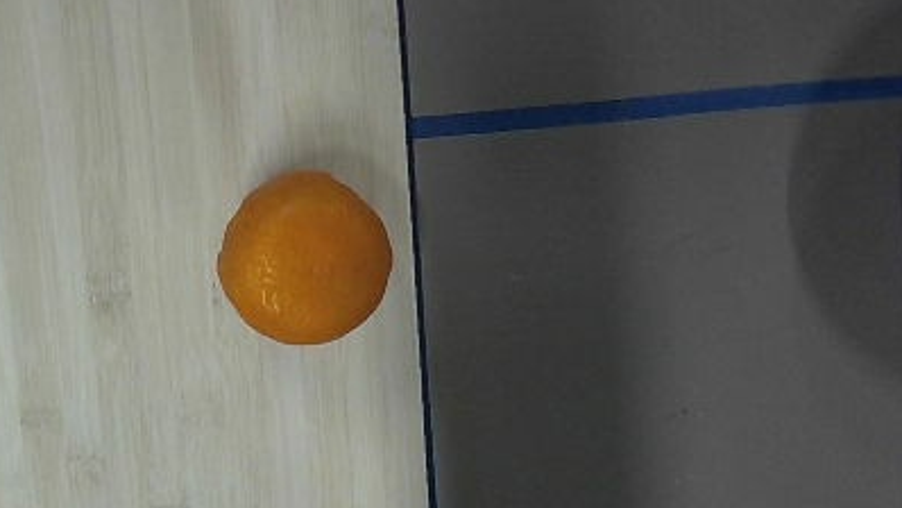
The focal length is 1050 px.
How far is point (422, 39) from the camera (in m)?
0.477
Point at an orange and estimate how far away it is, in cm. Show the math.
Position in the image: (302, 266)
Endpoints: (245, 201), (364, 320)
Span in pixels = sqrt((364 - 245)**2 + (320 - 201)**2) = 168 px
Physical span ~ 6.9 cm
Depth = focal length * physical span / span in pixels = 1050 * 6.9 / 168 = 43.1 cm
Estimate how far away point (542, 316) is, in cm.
49.9
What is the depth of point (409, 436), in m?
0.501
